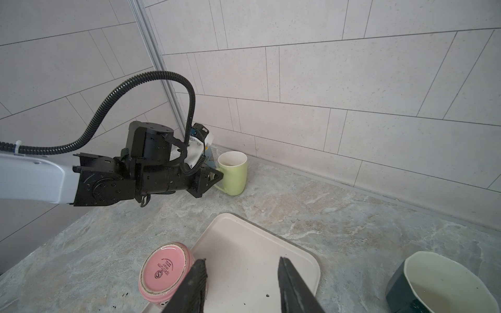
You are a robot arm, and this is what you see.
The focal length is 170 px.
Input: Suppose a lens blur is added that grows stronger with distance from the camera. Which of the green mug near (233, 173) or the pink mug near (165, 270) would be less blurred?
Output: the pink mug
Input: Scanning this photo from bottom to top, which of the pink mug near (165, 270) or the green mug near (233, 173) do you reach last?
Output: the green mug
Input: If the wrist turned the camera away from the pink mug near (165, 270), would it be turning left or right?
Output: right
